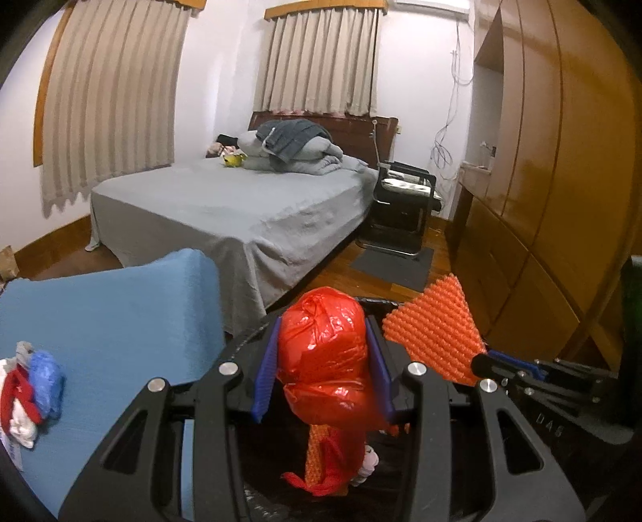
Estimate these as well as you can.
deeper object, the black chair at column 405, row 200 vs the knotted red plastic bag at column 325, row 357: the black chair
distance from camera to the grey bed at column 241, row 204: 2.8 feet
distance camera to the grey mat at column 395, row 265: 5.2 feet
